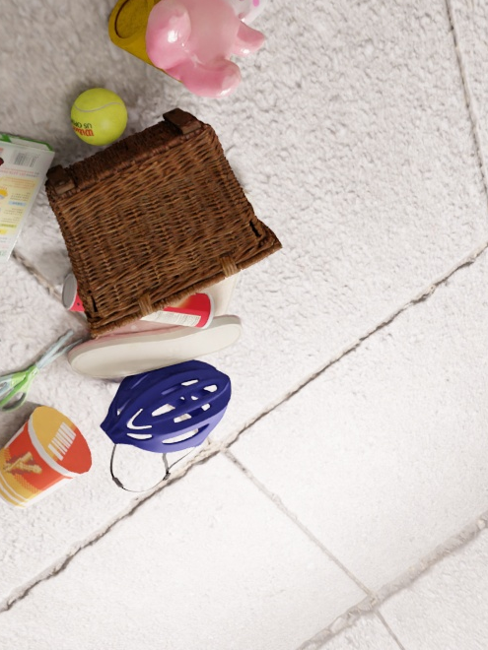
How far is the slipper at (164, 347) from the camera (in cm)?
136.8
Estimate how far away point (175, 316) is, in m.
1.244
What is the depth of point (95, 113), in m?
1.012
